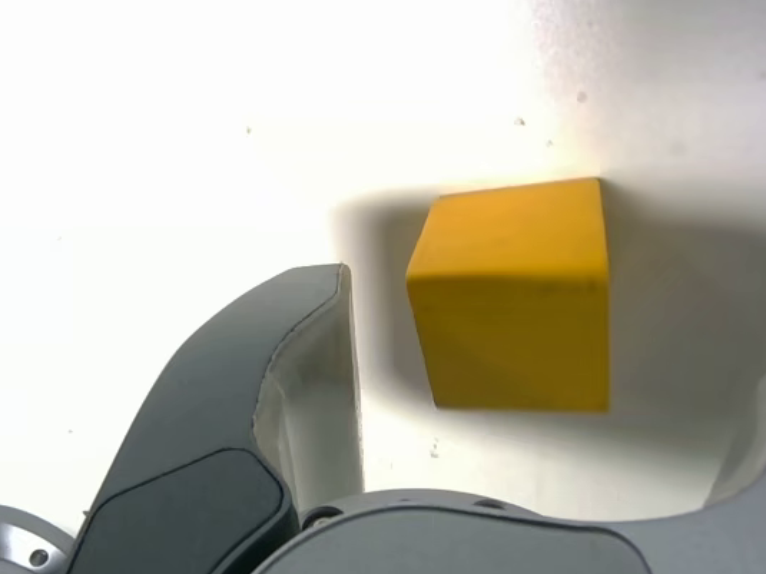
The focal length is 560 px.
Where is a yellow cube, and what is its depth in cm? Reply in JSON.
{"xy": [508, 269], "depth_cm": 11.1}
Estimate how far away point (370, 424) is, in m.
0.21
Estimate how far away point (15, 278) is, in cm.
22.5
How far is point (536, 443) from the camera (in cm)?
19.5
